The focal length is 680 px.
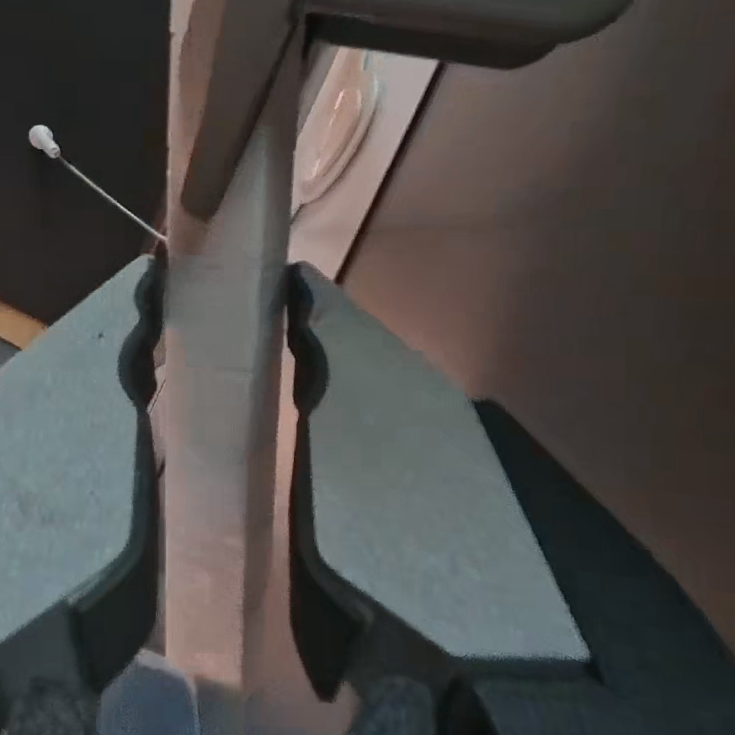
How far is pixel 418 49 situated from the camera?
138 millimetres

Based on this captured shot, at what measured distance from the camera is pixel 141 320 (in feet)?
0.343

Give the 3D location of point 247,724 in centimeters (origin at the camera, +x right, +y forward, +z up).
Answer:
(-5.1, 27.3, -14.0)

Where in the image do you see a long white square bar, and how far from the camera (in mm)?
(216,395), 130 mm

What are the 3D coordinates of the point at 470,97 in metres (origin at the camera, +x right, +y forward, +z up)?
(0.041, 0.307, 0.121)

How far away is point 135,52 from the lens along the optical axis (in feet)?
0.890

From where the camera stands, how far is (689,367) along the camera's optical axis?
0.580 ft

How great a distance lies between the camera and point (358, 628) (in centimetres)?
7.1

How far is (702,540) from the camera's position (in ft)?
0.526

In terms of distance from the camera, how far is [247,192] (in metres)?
0.117

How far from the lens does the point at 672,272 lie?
0.190 metres
